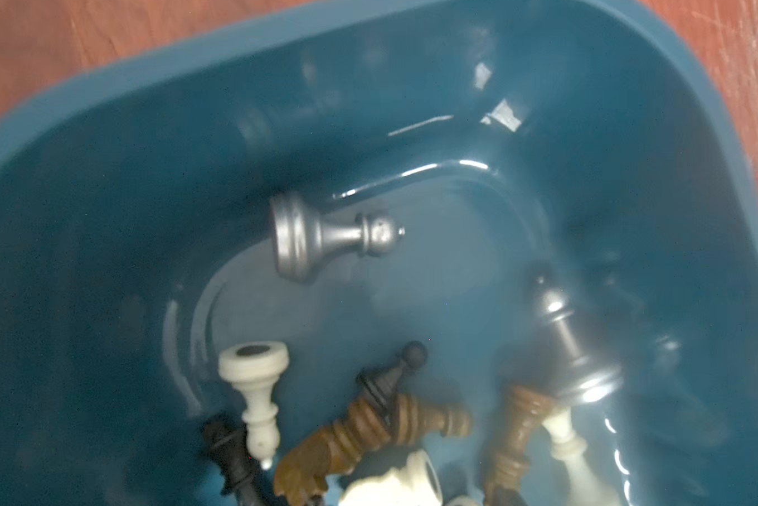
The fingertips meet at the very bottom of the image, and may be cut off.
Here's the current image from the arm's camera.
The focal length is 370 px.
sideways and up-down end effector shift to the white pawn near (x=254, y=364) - left 2.0 in; up 0.6 in
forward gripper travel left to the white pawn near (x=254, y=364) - 1.2 in
